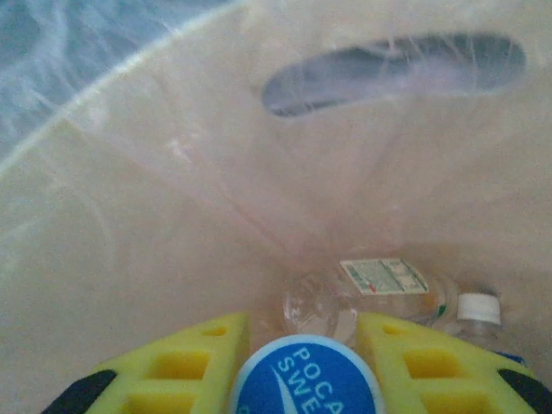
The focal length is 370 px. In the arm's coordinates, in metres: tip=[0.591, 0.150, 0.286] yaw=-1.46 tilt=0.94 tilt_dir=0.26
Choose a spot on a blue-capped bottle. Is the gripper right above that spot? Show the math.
Blue-capped bottle: at (306, 380)
Where the gripper would land: (304, 329)
Gap right in the picture: about 0.005 m
Gap up in the picture: about -0.012 m
Picture right, in the arm's axes = (cos(yaw), sin(yaw)) = (cos(-1.46), sin(-1.46)) = (0.111, -0.994)
Picture up, in the arm's axes = (-sin(yaw), cos(yaw)) = (0.994, 0.111)
Move = gap right * picture right + gap up * picture up = 0.005 * (0.111, -0.994) + (-0.012) * (0.994, 0.111) = (-0.011, -0.006) m
Goal = tip + move = (0.591, 0.150) + (-0.011, -0.006) = (0.580, 0.144) m
Length of the move = sqrt((-0.011)^2 + (-0.006)^2) = 0.013 m
Lined up (within 0.02 m)? 0.013 < 0.02, so yes
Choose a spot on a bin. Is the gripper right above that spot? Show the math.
Bin: at (168, 209)
Where the gripper would land: (304, 329)
Gap right in the picture: about -0.052 m
Gap up in the picture: about 0.044 m
Picture right, in the arm's axes = (cos(yaw), sin(yaw)) = (cos(-1.46), sin(-1.46)) = (0.111, -0.994)
Picture up, in the arm's axes = (-sin(yaw), cos(yaw)) = (0.994, 0.111)
Move = gap right * picture right + gap up * picture up = -0.052 * (0.111, -0.994) + 0.044 * (0.994, 0.111) = (0.038, 0.057) m
Goal = tip + move = (0.591, 0.150) + (0.038, 0.057) = (0.629, 0.207) m
Length of the move = sqrt(0.038^2 + 0.057^2) = 0.069 m
Lined up (within 0.02 m)? 0.069 >= 0.02, so no
